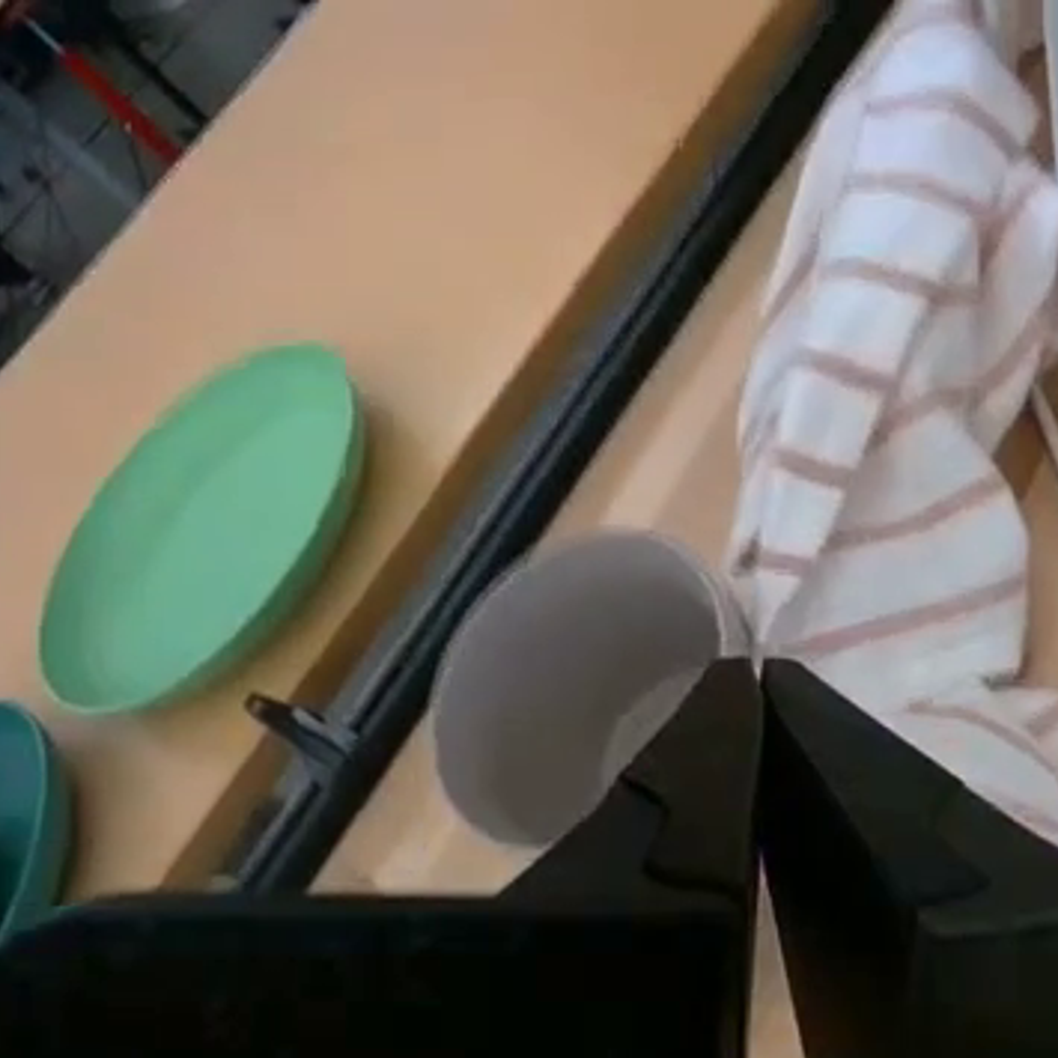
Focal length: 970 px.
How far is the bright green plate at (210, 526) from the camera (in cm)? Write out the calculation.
Physical span: about 24.3 cm
Edge pixels: (64, 705), (343, 371)
Span in pixels = sqrt((343 - 64)^2 + (705 - 371)^2) = 435 px
Distance from the camera = focal length * physical span / span in pixels = 970 * 24.3 / 435 = 54.2 cm
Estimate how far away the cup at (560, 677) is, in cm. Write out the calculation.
Physical span: about 10.3 cm
Edge pixels: (447, 796), (684, 548)
Span in pixels = sqrt((684 - 447)^2 + (796 - 548)^2) = 343 px
Distance from the camera = focal length * physical span / span in pixels = 970 * 10.3 / 343 = 29.1 cm
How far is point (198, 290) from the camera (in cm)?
83.3
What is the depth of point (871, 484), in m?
0.30
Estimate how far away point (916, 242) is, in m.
0.30
